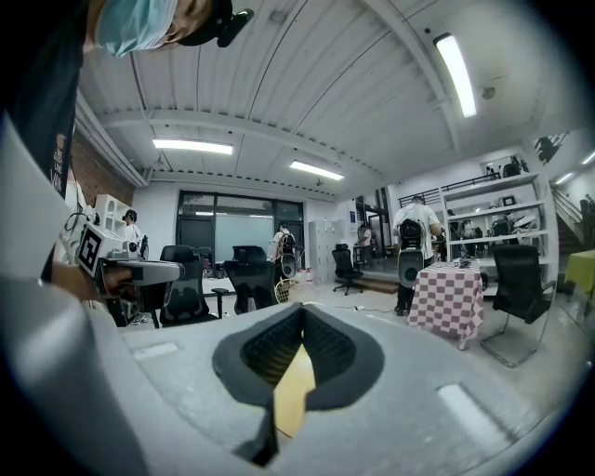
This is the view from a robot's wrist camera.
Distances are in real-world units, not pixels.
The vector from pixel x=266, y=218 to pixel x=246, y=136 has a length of 2.41 m.
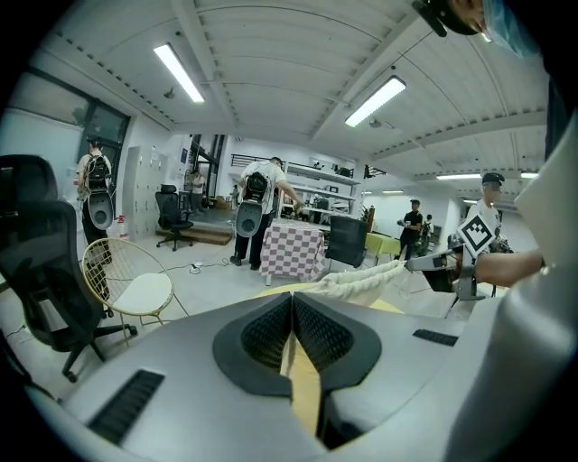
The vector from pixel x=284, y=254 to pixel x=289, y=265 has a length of 0.17 m.
